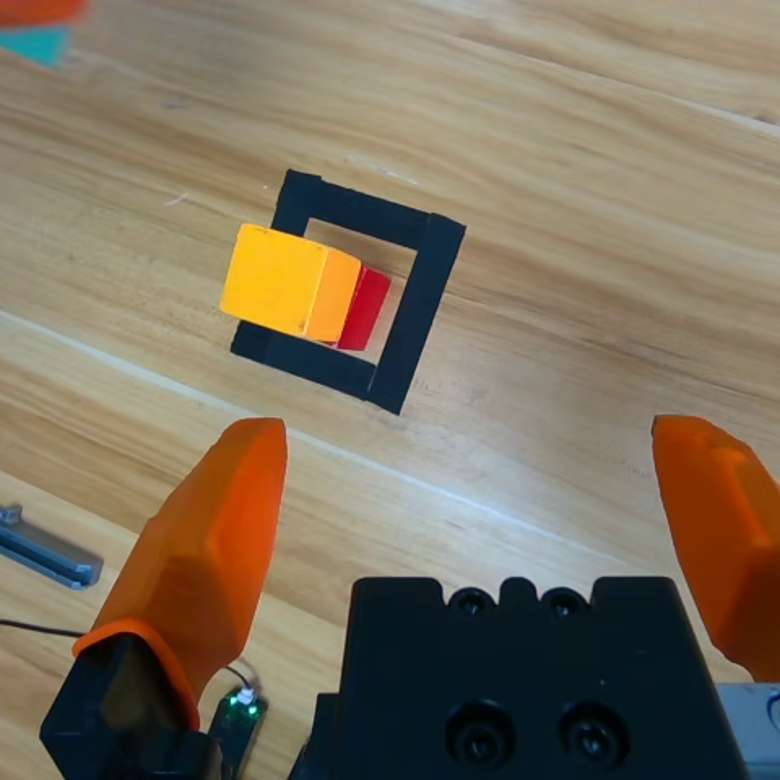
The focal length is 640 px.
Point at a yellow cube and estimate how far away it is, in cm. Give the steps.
Pixel: (291, 285)
Endpoints: (229, 266), (350, 302)
Apparent span = sqrt((350 - 229)^2 + (302 - 266)^2) = 126 px
True span: about 5.3 cm
Distance = focal length * true span / apparent span = 640 * 5.3 / 126 = 26.9 cm
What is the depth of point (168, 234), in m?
0.354
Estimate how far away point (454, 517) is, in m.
0.328
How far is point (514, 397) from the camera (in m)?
0.320
